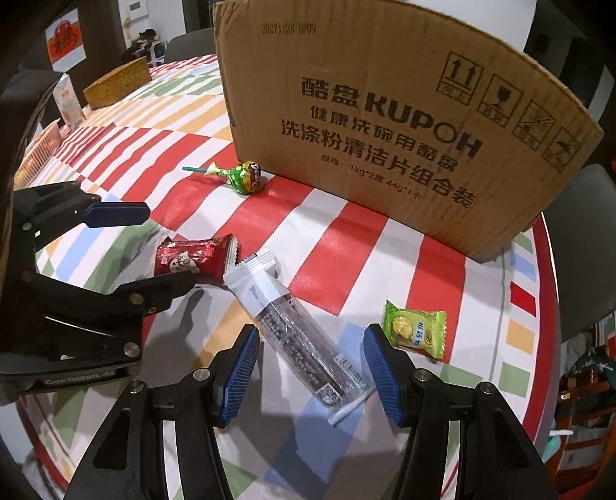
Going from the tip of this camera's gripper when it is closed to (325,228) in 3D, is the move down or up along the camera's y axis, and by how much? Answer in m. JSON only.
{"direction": "up", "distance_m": 0.062}

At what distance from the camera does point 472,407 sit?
60 millimetres

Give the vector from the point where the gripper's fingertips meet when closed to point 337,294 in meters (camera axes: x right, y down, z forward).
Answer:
(0.015, -0.019, 0.015)

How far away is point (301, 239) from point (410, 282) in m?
0.08

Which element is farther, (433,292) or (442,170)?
(433,292)

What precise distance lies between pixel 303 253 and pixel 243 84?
4.82 inches

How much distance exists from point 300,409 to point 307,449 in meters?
0.03

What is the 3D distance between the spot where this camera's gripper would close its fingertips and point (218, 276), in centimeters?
6.7

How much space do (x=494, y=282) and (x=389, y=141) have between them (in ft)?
0.45

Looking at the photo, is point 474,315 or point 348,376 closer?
point 348,376

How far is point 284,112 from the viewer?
0.418 ft

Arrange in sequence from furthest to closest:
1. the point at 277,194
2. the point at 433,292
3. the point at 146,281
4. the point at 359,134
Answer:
the point at 277,194, the point at 433,292, the point at 359,134, the point at 146,281

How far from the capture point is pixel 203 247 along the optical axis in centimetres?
13.5

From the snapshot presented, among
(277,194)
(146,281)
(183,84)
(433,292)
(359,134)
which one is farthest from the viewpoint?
(183,84)

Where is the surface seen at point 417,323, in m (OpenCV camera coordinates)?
(0.060, 0.033, 0.122)

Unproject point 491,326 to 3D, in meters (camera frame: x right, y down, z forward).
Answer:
(0.132, 0.046, 0.134)

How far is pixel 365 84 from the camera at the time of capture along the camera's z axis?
91 mm

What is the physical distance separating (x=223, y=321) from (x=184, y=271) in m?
0.04

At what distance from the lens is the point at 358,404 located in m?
0.11

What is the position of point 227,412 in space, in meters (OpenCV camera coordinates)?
(-0.029, 0.050, 0.066)

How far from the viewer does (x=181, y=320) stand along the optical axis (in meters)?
0.13

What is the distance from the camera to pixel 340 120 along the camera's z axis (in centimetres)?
11.7

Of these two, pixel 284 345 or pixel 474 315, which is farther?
pixel 474 315

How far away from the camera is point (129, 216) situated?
13.2cm

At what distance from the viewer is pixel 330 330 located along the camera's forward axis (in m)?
0.13

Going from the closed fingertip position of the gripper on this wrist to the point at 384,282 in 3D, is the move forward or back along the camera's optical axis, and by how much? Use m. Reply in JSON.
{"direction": "forward", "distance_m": 0.019}
